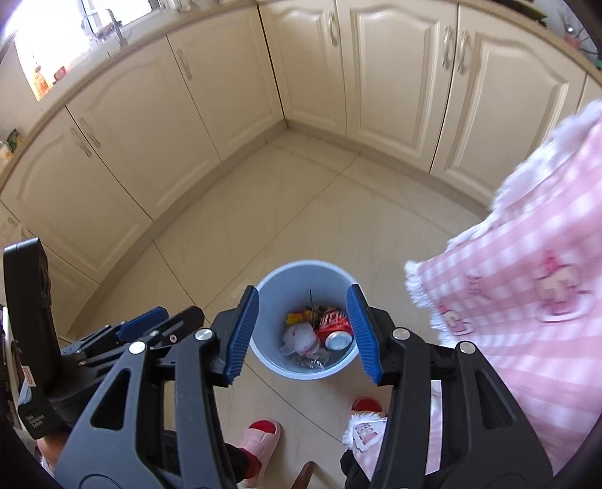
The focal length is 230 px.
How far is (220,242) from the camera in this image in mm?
885

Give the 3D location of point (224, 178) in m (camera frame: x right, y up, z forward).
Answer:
(-0.394, 0.268, 1.105)

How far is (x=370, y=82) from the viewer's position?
0.70 meters

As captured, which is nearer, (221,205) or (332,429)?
(332,429)

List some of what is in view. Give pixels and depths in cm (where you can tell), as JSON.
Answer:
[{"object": "red soda can", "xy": [334, 326], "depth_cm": 54.7}, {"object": "pink checked cloth", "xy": [527, 293]}, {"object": "yellow wrapper", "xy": [295, 318], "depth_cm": 62.3}, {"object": "light blue trash bin", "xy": [271, 290], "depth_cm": 50.9}, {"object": "white crumpled bag", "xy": [299, 337], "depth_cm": 54.2}]

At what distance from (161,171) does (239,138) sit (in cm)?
41.8

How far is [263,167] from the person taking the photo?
109.9cm

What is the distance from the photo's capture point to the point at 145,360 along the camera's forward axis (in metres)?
0.06

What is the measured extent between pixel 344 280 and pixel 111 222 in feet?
3.04

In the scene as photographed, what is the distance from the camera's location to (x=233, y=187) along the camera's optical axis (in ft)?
3.46

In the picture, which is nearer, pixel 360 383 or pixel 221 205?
pixel 360 383

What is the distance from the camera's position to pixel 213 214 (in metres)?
0.98

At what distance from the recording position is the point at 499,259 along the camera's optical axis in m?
0.13

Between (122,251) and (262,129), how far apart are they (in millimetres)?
926

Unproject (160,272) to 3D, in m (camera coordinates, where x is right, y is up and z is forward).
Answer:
(-0.610, -0.174, 0.850)

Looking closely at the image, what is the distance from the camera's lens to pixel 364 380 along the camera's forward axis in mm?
542

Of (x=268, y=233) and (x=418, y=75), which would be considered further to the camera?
(x=268, y=233)

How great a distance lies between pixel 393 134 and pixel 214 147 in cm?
78.3
